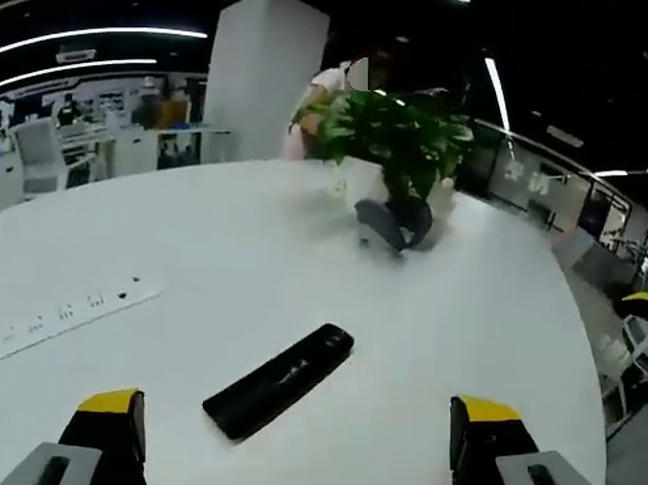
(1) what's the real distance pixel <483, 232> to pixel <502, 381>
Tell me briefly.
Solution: It's about 0.620 m.
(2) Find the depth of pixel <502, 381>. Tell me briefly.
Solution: I'd estimate 0.245 m.
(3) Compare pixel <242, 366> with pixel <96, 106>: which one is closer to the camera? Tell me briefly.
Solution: Pixel <242, 366> is nearer.
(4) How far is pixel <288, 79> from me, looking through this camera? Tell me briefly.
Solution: I'd say 2.447 m.
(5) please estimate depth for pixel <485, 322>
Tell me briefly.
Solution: Somewhere near 0.345 m.
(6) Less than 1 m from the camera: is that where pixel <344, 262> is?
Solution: Yes.
